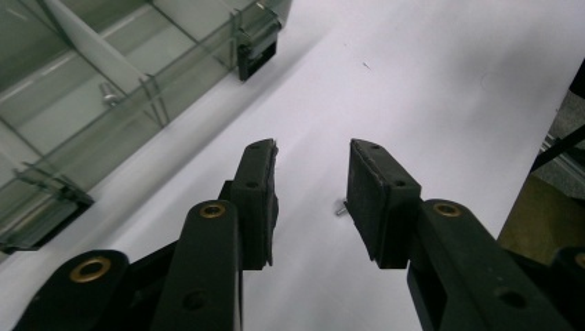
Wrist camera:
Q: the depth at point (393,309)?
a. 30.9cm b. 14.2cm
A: b
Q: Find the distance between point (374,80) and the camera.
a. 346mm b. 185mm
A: b
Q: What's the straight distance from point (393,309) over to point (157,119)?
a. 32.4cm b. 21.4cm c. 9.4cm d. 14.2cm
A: d
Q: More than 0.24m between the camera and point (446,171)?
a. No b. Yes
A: a
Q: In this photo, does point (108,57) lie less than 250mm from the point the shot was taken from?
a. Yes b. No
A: a
